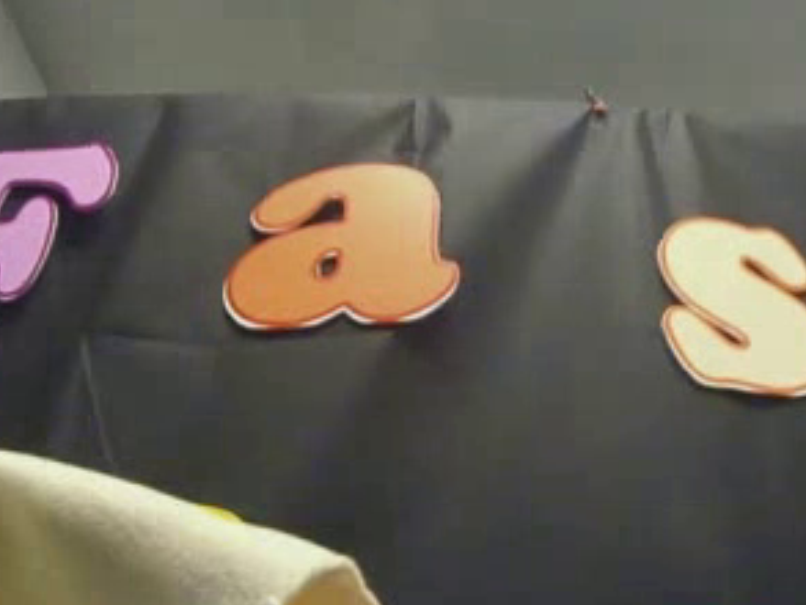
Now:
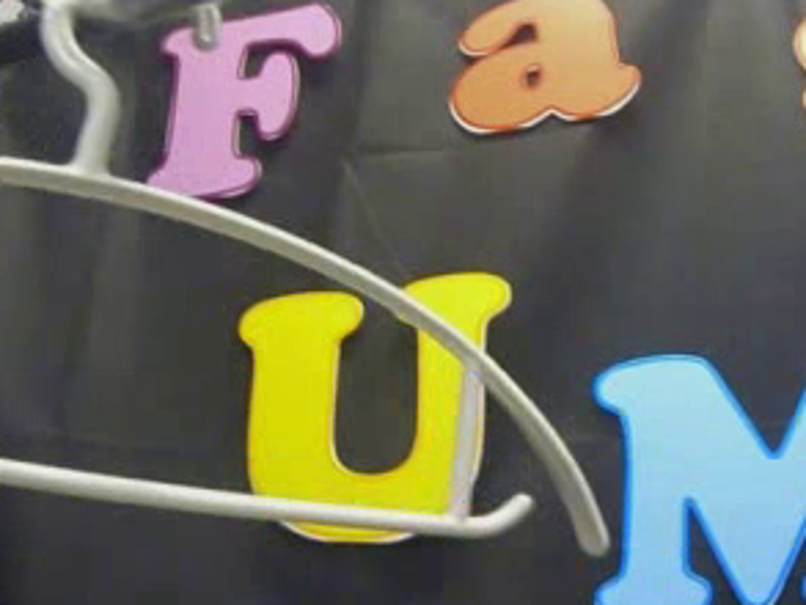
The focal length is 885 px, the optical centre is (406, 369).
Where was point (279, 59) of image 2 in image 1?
[39, 204]
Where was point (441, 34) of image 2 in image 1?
[235, 201]
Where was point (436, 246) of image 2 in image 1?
[174, 462]
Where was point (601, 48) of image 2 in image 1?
[418, 238]
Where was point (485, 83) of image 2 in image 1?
[270, 267]
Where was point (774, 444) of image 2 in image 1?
out of view
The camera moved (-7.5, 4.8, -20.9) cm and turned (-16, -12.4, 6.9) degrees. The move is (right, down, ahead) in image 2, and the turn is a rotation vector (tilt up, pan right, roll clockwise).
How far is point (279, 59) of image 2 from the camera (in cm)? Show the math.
Same point in image 1: (39, 204)
Lens distortion: too large to triangulate
Depth by eye: about 108.9 cm
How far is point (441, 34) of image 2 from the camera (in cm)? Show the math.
Same point in image 1: (235, 201)
Lens distortion: too large to triangulate
Depth by eye: about 104.5 cm
